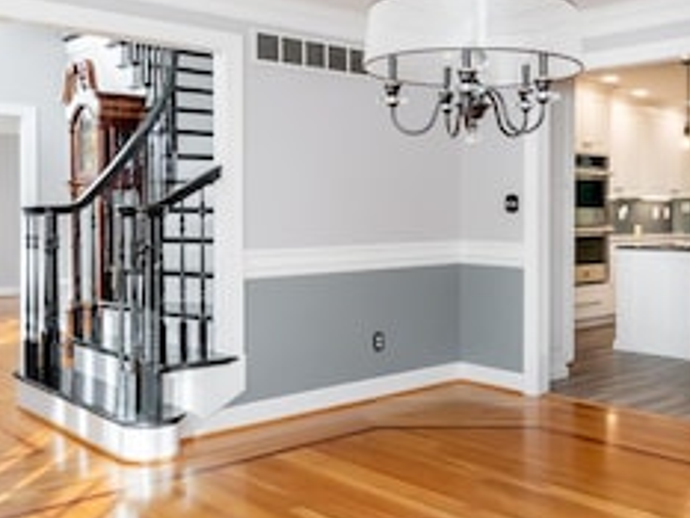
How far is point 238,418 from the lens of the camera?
507cm

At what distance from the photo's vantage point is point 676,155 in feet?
30.7

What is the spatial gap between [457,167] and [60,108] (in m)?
6.28

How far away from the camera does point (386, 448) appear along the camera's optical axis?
4.57 metres

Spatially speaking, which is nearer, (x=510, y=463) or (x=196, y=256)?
(x=510, y=463)

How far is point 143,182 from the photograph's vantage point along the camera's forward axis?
5.73m

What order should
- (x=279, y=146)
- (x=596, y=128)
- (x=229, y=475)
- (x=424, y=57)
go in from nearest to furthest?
1. (x=424, y=57)
2. (x=229, y=475)
3. (x=279, y=146)
4. (x=596, y=128)

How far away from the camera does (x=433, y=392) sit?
19.2ft

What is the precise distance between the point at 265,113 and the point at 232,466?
203 centimetres

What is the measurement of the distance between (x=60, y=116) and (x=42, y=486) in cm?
733

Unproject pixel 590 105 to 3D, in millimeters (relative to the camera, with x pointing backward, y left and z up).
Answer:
(-8357, -2543, 1581)

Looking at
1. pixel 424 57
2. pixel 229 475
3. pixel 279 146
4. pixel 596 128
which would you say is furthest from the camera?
pixel 596 128

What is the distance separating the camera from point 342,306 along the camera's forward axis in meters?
5.52

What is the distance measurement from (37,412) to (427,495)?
283 centimetres

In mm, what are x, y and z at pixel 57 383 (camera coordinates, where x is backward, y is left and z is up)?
(-5600, 1725, -761)

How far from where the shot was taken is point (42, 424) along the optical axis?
5355mm

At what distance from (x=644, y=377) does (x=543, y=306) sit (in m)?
1.10

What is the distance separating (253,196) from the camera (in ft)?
16.7

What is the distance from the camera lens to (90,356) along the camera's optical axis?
540 centimetres

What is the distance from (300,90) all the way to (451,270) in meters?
1.74

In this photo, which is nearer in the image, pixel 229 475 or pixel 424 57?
pixel 424 57

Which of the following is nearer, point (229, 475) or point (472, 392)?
point (229, 475)

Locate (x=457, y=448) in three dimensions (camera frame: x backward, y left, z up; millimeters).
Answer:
(-4518, -624, -1010)
